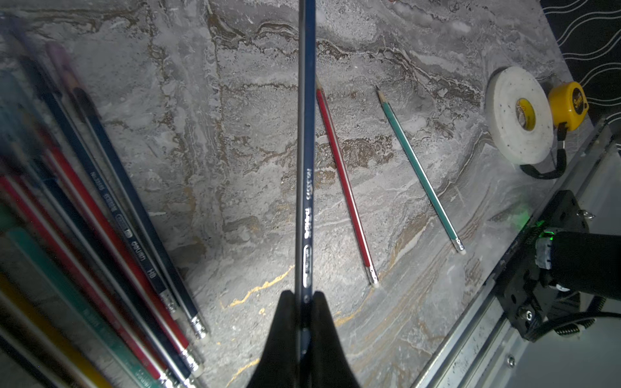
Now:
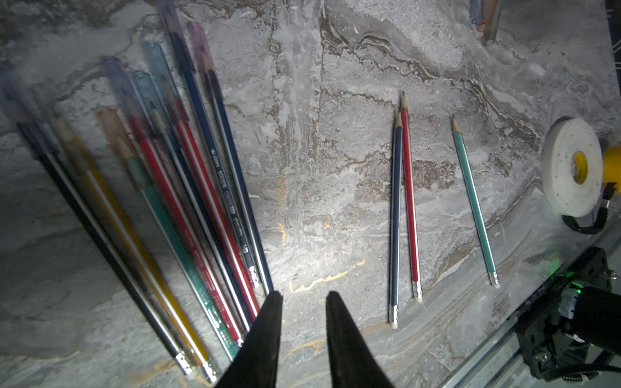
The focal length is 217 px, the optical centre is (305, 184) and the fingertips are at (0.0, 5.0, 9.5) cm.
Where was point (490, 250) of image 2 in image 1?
[447, 216]
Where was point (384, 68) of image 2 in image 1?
[290, 53]
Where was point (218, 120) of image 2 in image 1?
[96, 139]
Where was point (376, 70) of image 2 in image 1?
[281, 57]
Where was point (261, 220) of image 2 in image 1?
[172, 238]
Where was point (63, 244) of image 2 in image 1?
out of view
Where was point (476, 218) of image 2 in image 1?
[425, 186]
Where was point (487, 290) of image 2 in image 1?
[454, 259]
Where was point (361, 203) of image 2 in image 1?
[289, 196]
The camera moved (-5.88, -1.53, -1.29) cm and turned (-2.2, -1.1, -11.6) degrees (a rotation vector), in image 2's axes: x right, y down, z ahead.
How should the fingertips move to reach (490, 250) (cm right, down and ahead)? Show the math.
Match in image 1: (447, 216)
Lens distortion: small
Without the rotation = (447, 216) rotated by (2.2, 1.1, 11.6) degrees = (443, 236)
Shift in x = 443 - 490 = -47 px
Pixels from centre = 443 - 305 = 138 px
Depth = (focal length × move right - pixels from centre × move ahead) / shift = (217 × (-5.88) - 138 × (-1.29)) / (-47) = (-1275.96 - (-178.02)) / (-47) = -1097.94 / (-47) = 23.4 cm
Right of the camera ≈ 20.0 cm
Down from the camera ≈ 6.7 cm
Offset = (right, down, depth) - fingertips = (20.0, 6.7, 23.4) - (0.0, 5.0, 9.5) = (20.0, 1.7, 13.9) cm
Is that point where the fingertips would close? no
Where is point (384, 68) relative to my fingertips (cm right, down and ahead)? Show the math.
Match in image 1: (290, 53)
Lens distortion: small
Without the rotation = (290, 53) rotated by (2.2, 1.1, 11.6) degrees = (322, 41)
Shift in x = 322 - 384 = -62 px
Pixels from centre = 322 - 305 = 17 px
Depth = (focal length × move right - pixels from centre × move ahead) / shift = (217 × (-5.88) - 17 × (-1.29)) / (-62) = (-1275.96 - (-21.93)) / (-62) = -1254.03 / (-62) = 20.2 cm
Right of the camera ≈ 7.4 cm
Down from the camera ≈ -10.1 cm
Offset = (right, down, depth) - fingertips = (7.4, -10.1, 20.2) - (0.0, 5.0, 9.5) = (7.4, -15.1, 10.7) cm
Is that point where the fingertips would close? no
